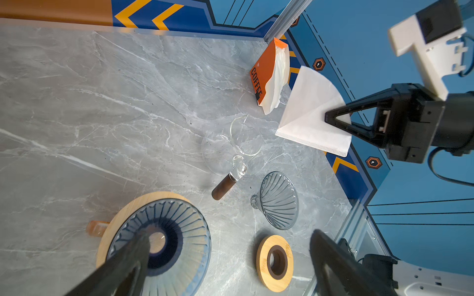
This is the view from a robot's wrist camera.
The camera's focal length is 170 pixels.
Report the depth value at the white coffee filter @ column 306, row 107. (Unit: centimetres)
26.3 cm

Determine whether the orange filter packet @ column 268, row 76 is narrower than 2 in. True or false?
false

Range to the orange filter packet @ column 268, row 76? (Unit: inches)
19.2 in

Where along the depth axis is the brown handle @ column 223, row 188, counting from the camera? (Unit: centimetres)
31.2 cm

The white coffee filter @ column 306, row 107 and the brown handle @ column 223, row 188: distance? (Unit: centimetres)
19.5 cm

